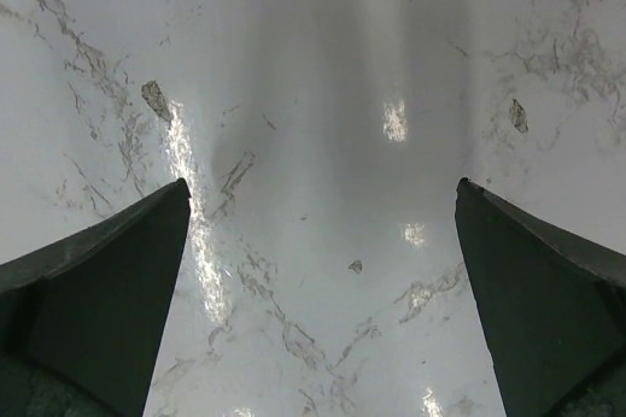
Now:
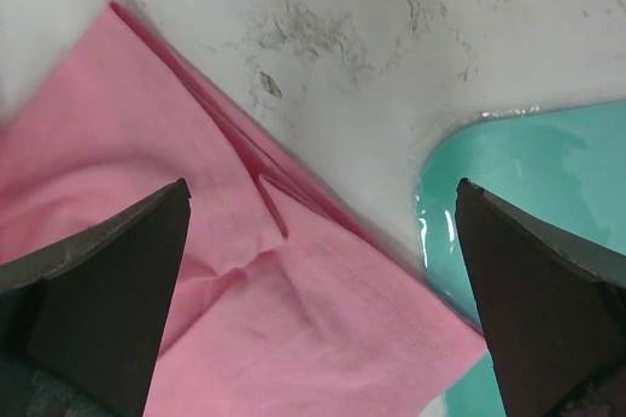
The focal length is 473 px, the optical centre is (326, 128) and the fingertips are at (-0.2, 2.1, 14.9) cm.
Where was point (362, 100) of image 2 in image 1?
[616, 165]
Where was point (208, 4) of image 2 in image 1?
out of view
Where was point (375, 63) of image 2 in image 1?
out of view
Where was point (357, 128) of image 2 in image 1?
[598, 194]
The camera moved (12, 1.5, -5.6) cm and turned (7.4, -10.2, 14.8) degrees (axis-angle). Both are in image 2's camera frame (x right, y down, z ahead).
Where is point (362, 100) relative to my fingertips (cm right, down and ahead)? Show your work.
In image 1: (616, 165)
Lens distortion: small
Corrected for the turn = (616, 165) rotated by (-7.4, 10.2, -14.8) degrees = (759, 137)
Shift in x = 759 - 362 = 397 px
Pixels from centre = 759 - 326 = 433 px
Depth = (focal length · move right - pixels from centre · move ahead) / shift = (473 · 12 - 433 · (-5.6)) / 397 = (5676 - (-2424.8)) / 397 = 8100.8 / 397 = 20.4 cm
Right of the camera = (x - centre x) · depth / focal length = (362 - 326) · 20.4 / 473 = 1.6 cm
Down from the camera = (y - centre y) · depth / focal length = (100 - 128) · 20.4 / 473 = -1.2 cm
From the fingertips = (right, down, depth) - fingertips = (1.6, -1.2, 20.4) - (-0.2, 2.1, 14.9) = (1.8, -3.3, 5.5) cm
Would the fingertips close on that exact spot? no
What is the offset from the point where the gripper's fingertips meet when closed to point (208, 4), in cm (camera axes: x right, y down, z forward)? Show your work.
In image 1: out of view, so can't triangulate
Estimated depth ≈ 20.9 cm
Right of the camera = (x - centre x) · depth / focal length = (208 - 326) · 20.9 / 473 = -5.2 cm
Down from the camera = (y - centre y) · depth / focal length = (4 - 128) · 20.9 / 473 = -5.5 cm
From the fingertips = (right, down, depth) - fingertips = (-5.2, -5.5, 20.9) - (-0.2, 2.1, 14.9) = (-5.0, -7.6, 6.0) cm
Would the fingertips close on that exact spot? no
